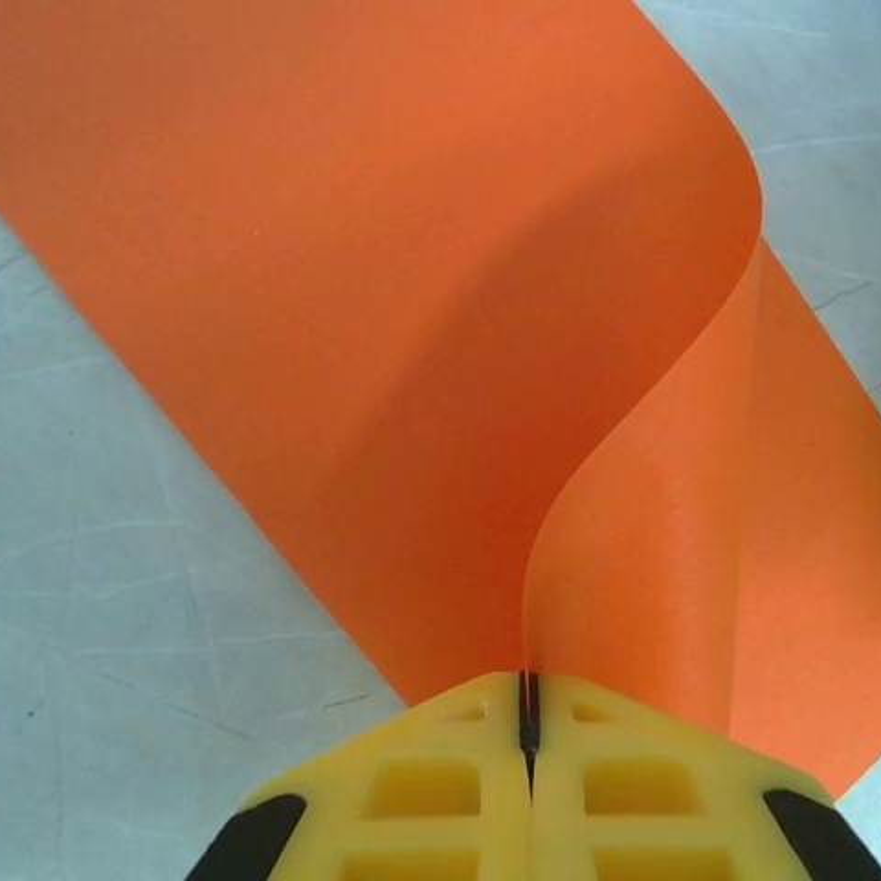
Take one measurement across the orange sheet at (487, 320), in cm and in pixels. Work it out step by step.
Physical size ≈ 10.1 cm
Edge pixels: (253, 515), (728, 121)
Size in the image = √((728 − 253)² + (515 − 121)²) = 617 px
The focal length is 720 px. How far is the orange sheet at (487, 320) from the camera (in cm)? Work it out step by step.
Depth = focal length × physical size ÷ size in the image = 720 × 10.1 ÷ 617 = 11.8 cm
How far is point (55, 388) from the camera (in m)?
0.10
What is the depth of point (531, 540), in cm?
11.6
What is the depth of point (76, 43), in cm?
10.1
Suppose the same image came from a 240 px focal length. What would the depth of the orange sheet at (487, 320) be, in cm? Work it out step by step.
Depth = focal length × physical size ÷ size in the image = 240 × 10.1 ÷ 617 = 3.9 cm
